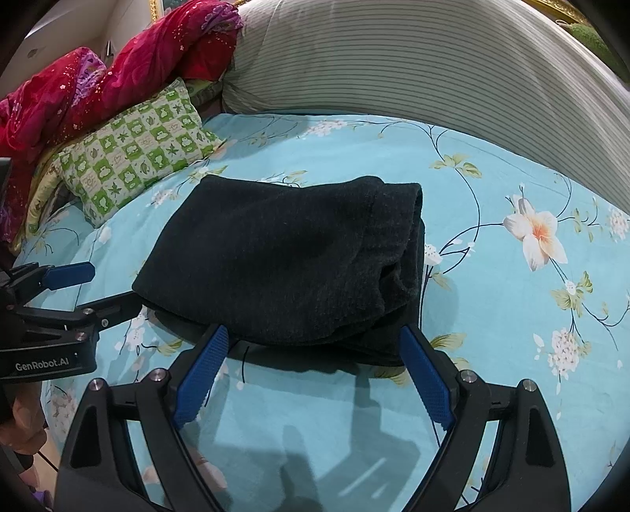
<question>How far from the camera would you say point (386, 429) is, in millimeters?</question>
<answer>~119mm</answer>
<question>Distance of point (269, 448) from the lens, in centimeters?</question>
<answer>~11.8cm</answer>
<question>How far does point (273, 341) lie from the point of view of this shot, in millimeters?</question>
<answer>~133mm</answer>
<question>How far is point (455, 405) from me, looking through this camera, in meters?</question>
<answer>~0.061m</answer>
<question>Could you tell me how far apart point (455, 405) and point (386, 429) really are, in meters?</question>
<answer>~0.081m</answer>
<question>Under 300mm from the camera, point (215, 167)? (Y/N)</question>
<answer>N</answer>
